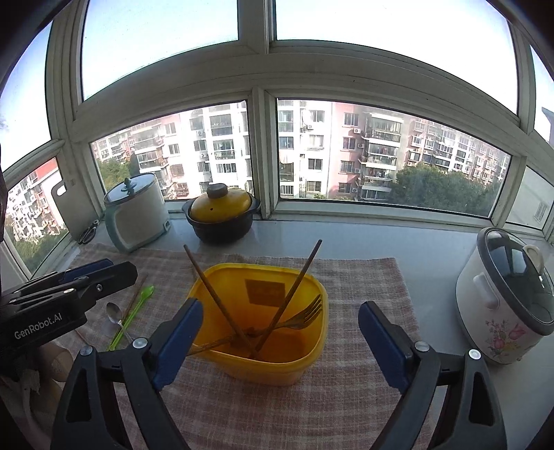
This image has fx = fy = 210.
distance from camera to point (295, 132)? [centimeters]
roughly 47.5 centimeters
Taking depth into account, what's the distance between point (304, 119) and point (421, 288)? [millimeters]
roughly 463 millimeters
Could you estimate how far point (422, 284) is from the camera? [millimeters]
roughly 368 millimeters
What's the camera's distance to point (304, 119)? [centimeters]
roughly 45.1 centimeters
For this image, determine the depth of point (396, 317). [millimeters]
roughly 319 millimeters
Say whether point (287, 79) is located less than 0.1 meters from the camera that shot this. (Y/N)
N
